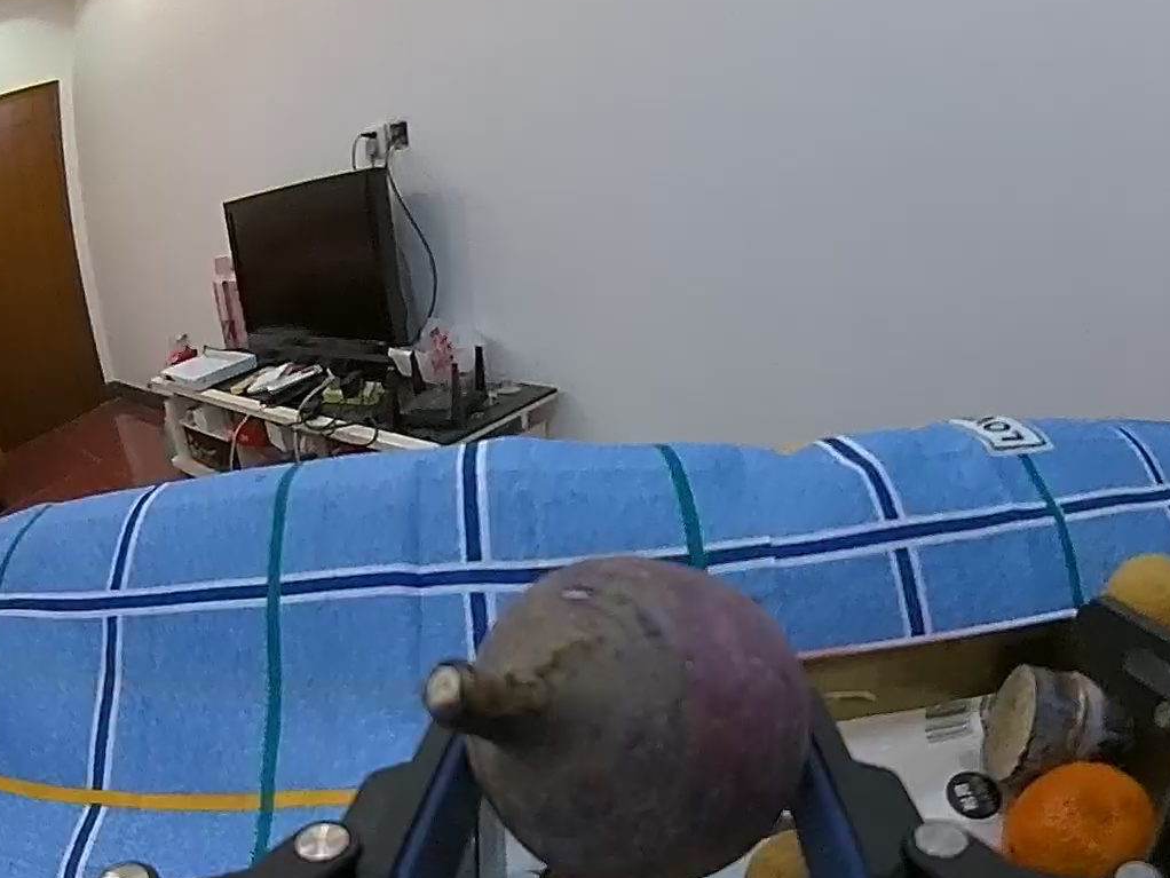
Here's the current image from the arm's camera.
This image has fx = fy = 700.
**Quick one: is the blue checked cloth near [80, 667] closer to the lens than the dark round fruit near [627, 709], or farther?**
farther

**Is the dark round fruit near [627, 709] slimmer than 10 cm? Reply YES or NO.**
YES

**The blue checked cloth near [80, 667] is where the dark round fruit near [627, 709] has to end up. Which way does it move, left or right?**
left

